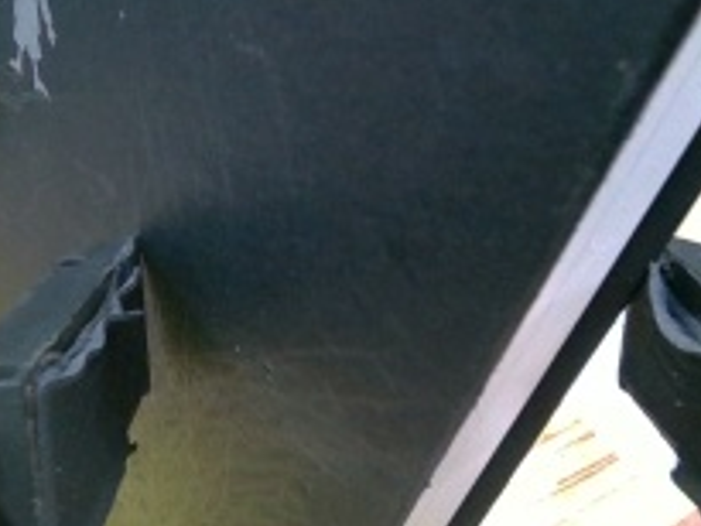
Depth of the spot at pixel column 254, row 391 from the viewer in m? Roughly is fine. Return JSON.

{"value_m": 0.09}

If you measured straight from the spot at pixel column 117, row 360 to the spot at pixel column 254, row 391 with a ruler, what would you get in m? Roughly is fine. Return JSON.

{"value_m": 0.02}

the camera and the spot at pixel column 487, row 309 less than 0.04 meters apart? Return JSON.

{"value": false}

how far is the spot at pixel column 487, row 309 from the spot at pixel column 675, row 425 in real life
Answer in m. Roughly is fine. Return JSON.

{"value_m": 0.03}

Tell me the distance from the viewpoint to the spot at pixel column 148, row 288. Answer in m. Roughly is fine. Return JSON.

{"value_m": 0.10}

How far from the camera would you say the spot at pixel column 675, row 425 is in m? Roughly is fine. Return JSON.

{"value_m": 0.08}

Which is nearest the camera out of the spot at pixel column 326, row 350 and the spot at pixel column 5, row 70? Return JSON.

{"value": "spot at pixel column 326, row 350"}

